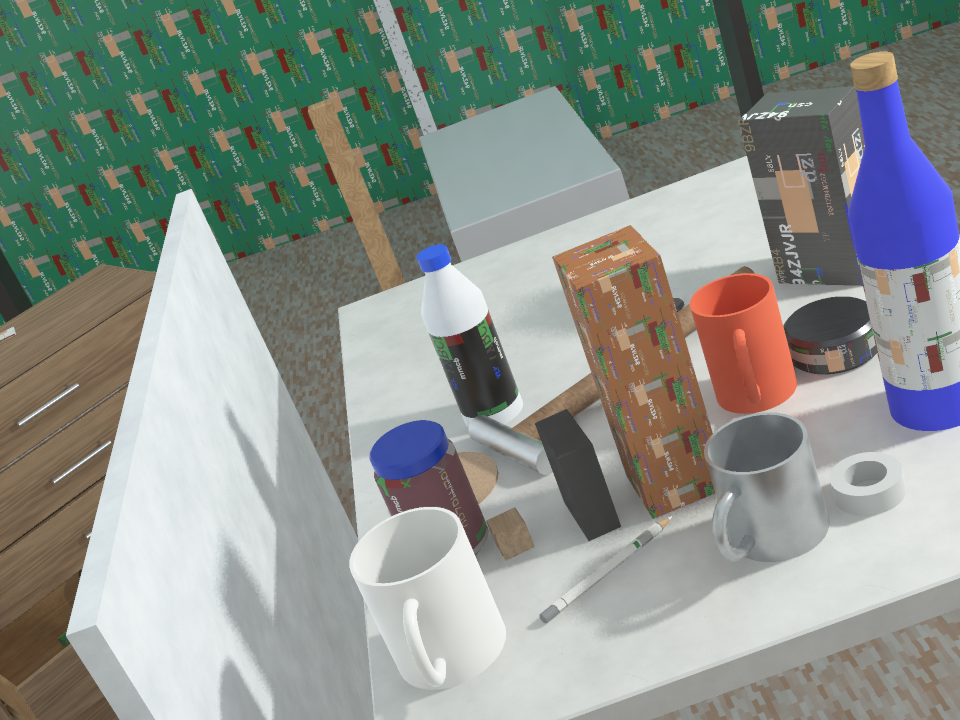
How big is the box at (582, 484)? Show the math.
Actual size ≈ 10.6 cm
Endpoints: (556, 414), (601, 535)
Size in pixels = √((601 − 556)² + (535 − 414)²) = 129 px
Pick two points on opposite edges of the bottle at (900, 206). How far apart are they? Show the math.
Actual size ≈ 30.6 cm
Endpoints: (874, 52), (938, 430)
Size in pixels = √((938 − 874)² + (430 − 52)²) = 383 px
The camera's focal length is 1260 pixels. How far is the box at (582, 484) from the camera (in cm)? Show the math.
Distance = focal length × actual size / size in pixels = 1260 × 10.6 / 129 = 103.5 cm
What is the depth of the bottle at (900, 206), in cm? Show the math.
Distance = focal length × actual size / size in pixels = 1260 × 30.6 / 383 = 100.7 cm
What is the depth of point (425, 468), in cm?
101.4
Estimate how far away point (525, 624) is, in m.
0.97
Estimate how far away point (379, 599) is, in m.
0.91
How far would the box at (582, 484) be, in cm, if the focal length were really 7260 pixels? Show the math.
Distance = focal length × actual size / size in pixels = 7260 × 10.6 / 129 = 596.6 cm
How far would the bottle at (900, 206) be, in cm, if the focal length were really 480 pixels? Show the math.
Distance = focal length × actual size / size in pixels = 480 × 30.6 / 383 = 38.3 cm
